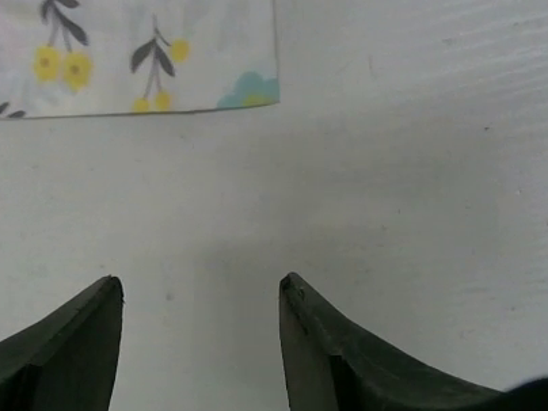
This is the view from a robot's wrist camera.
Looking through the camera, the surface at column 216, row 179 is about 20.5 centimeters away.
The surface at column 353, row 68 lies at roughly 17.8 centimeters from the camera.
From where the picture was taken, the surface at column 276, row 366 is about 22.6 centimeters away.
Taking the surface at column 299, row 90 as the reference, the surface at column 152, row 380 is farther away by 6.5 centimeters.
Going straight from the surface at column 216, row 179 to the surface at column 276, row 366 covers 8.4 centimeters.
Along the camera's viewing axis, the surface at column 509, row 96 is 16.8 centimeters out.
